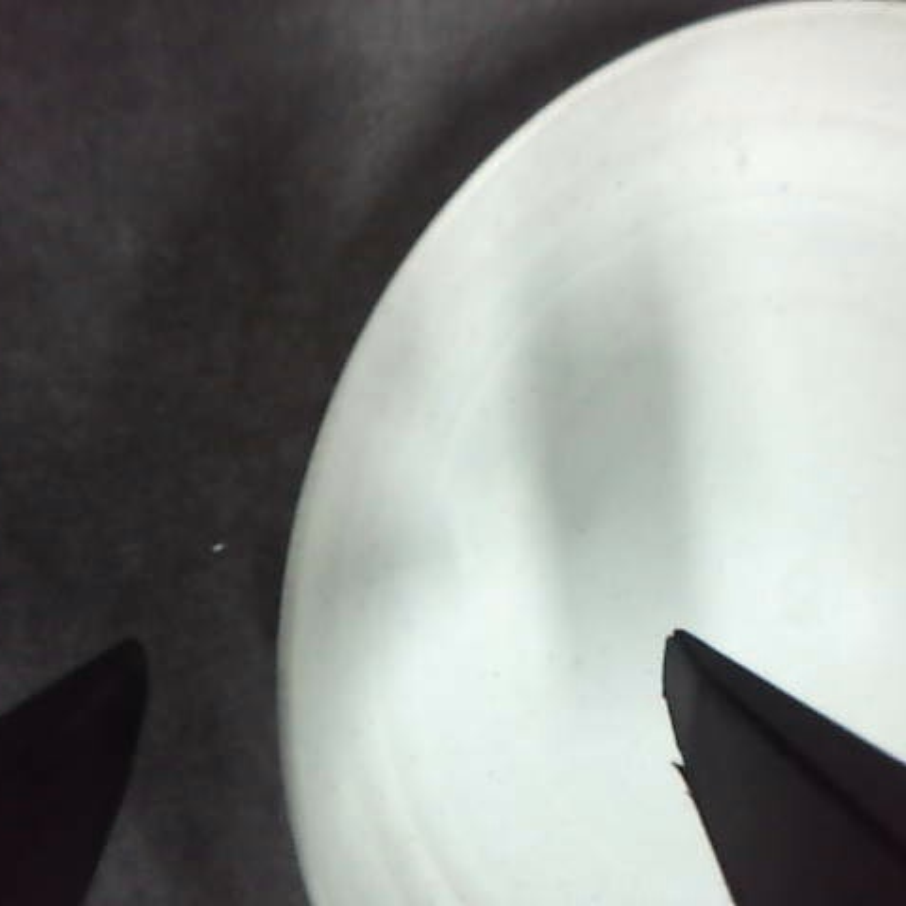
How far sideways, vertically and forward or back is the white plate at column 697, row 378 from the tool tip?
Right by 5.2 cm; up by 2.9 cm; forward by 4.8 cm
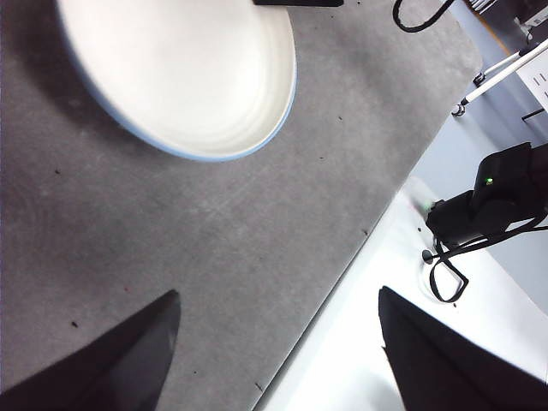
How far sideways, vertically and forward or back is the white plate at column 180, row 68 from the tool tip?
Left by 9.3 cm; up by 6.4 cm; forward by 27.5 cm
